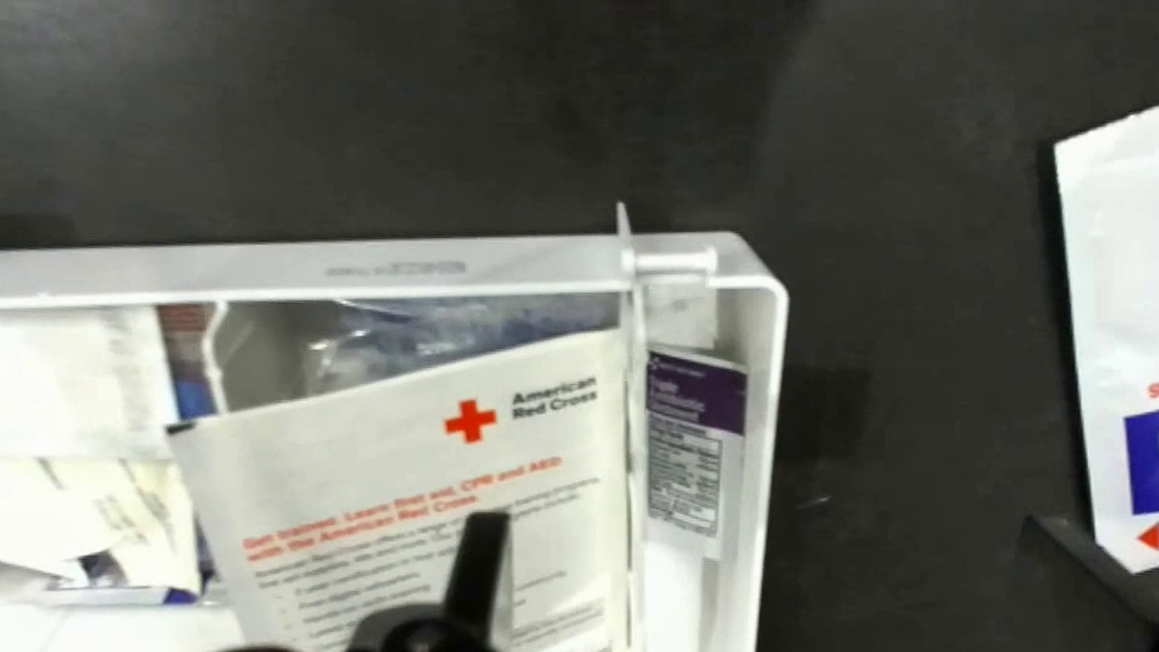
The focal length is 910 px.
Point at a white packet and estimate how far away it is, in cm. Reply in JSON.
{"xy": [3, 388], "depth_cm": 21.0}
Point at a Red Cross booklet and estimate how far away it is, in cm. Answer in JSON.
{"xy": [396, 463], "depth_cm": 20.7}
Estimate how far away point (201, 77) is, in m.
0.209
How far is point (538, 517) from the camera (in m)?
0.230
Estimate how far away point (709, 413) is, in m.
0.235
